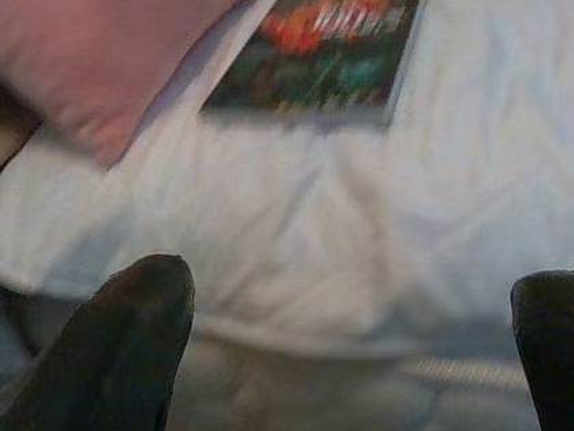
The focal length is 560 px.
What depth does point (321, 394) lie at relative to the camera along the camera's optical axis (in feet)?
1.414

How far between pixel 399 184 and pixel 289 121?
0.109 m

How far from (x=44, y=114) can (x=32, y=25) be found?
71 mm

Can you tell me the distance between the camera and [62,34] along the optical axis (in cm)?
45.1

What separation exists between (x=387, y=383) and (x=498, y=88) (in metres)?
0.233

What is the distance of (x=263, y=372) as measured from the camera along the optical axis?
43.9cm

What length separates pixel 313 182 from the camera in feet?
1.316

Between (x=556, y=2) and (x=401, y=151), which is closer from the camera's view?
(x=401, y=151)

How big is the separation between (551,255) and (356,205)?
12.8 centimetres

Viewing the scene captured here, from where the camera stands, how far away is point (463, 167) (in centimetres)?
36.9

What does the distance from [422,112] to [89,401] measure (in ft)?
1.251

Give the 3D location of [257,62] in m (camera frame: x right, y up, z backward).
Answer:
(-0.026, 0.135, -0.499)

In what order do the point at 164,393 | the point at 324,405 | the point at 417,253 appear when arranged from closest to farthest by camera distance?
the point at 164,393 < the point at 417,253 < the point at 324,405

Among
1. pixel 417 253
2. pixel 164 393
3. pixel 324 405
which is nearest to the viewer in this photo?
pixel 164 393

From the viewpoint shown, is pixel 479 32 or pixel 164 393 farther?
pixel 479 32

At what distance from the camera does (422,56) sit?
460 mm

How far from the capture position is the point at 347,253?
37.4cm

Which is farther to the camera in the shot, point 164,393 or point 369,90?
point 369,90

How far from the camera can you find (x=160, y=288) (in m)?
0.083

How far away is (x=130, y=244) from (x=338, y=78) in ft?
0.680

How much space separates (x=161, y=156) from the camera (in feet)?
1.502

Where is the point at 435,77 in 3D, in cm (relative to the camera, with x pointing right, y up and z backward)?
(11.6, 10.8, -43.7)

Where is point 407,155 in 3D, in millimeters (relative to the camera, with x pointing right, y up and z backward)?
(84, 42, -388)
